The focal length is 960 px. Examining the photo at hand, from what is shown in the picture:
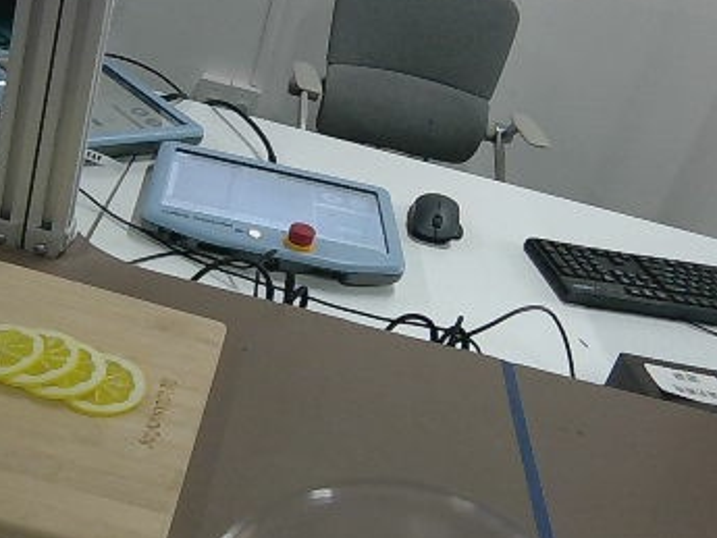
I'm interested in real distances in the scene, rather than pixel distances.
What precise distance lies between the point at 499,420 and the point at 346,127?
153.5 cm

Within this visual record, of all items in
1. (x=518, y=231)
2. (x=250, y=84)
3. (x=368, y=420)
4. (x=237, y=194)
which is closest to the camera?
(x=368, y=420)

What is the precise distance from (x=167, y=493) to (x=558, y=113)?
7.783 ft

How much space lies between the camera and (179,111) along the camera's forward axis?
1.280 meters

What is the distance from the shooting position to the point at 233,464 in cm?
60.5

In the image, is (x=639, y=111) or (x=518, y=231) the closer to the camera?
(x=518, y=231)

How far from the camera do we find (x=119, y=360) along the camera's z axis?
0.622 m

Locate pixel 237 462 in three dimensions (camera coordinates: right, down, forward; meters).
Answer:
(-0.076, 0.121, 0.608)

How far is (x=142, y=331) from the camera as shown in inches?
26.24

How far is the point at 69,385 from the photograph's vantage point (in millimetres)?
582

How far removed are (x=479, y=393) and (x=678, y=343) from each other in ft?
1.647

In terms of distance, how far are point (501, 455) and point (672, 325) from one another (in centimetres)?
59.2

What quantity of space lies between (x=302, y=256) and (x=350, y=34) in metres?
1.303

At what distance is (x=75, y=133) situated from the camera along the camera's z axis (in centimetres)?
68.6

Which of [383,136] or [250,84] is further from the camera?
[250,84]

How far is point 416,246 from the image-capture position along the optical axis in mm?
1197

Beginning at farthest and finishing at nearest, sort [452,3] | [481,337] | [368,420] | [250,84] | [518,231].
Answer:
[250,84] > [452,3] > [518,231] > [481,337] > [368,420]

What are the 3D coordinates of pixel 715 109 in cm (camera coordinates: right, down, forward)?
(99.8, -45.0, 274.3)

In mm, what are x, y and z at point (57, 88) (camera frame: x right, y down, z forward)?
(-215, -129, 668)

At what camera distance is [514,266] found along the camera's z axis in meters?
1.232

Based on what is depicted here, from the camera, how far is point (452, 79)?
2.297m

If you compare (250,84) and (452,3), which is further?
(250,84)

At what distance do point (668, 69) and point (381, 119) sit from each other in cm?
95.8
